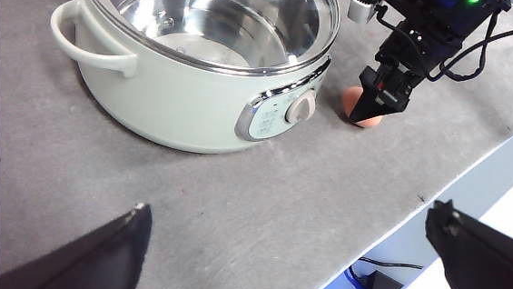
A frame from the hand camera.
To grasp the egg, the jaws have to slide right.
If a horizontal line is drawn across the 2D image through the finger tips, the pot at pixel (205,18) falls above it.
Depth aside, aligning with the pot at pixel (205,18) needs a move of 4.1 in left and 1.1 in up.
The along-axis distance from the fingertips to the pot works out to 15.8 in.
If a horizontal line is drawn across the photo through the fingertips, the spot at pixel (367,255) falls below it.
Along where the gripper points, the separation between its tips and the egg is 15.4 in.
